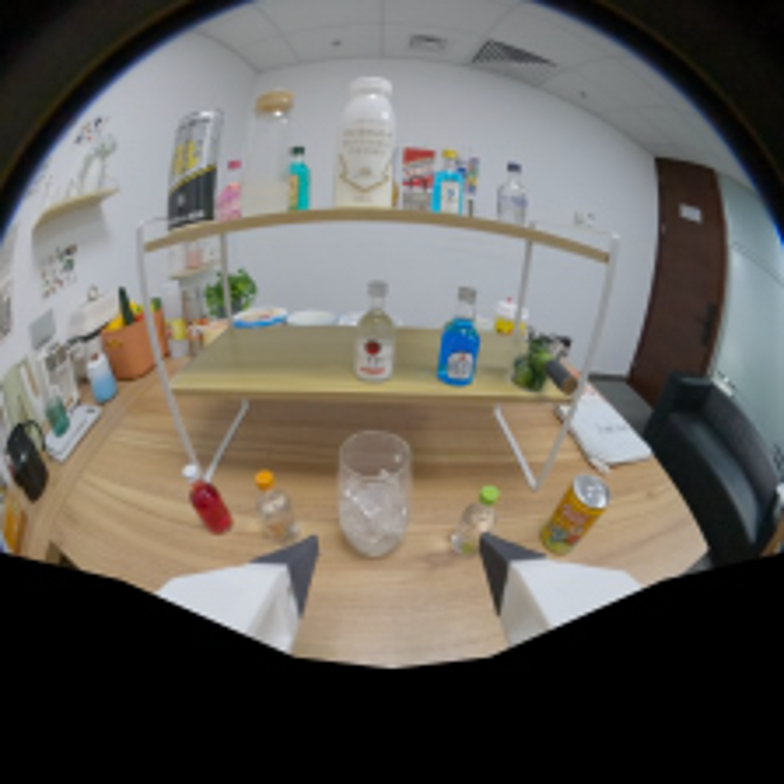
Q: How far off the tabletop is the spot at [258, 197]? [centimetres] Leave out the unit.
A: 34.7
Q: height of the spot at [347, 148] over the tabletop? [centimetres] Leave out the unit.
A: 38.7
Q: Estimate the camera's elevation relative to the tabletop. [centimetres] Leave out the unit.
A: 31.0
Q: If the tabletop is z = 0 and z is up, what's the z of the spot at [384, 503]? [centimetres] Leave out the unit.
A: 10.2
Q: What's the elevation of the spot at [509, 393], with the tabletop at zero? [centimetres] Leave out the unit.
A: 16.0
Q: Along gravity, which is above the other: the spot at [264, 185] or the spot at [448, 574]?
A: spot at [264, 185]
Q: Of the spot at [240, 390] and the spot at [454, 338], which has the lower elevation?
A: spot at [240, 390]
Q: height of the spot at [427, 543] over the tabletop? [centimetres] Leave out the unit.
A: 0.0
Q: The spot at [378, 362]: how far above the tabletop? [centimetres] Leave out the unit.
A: 18.4
